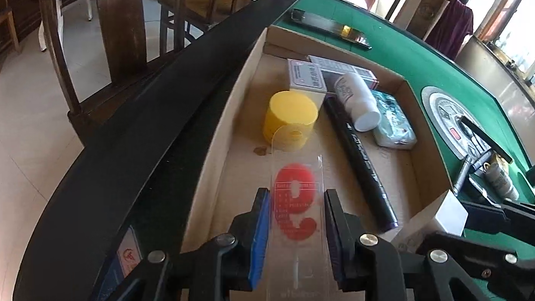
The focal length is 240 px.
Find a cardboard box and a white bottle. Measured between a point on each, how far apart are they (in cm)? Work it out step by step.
Cardboard box: at (429, 142), depth ≈ 22.5 cm
White bottle: at (356, 100), depth ≈ 21.8 cm
Offset across the image ≈ 9.5 cm
Depth offset = 22.5 - 21.8 = 0.7 cm
Distance = √(offset across the image² + depth offset²) = √(9.5² + 0.7²) = 9.5 cm
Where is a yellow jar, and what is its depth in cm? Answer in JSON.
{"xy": [290, 119], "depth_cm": 16.7}
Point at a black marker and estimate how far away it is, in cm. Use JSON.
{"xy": [360, 161], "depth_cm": 19.0}
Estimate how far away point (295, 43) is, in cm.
26.8
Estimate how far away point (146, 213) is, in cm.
12.2
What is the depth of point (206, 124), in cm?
18.2
